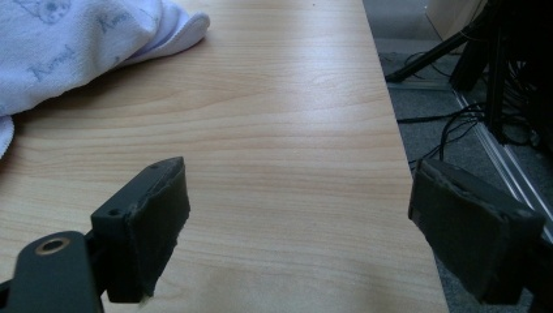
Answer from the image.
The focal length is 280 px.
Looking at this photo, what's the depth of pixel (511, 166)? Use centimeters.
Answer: Approximately 65.6 cm.
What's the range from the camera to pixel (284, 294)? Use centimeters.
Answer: The camera is 11.0 cm from pixel (284, 294).
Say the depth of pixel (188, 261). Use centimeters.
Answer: About 11.9 cm from the camera.
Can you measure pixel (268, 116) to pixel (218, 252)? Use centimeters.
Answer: Approximately 9.2 cm.
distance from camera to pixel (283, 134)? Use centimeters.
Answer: Close to 17.1 cm.
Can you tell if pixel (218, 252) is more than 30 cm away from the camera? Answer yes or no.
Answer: no
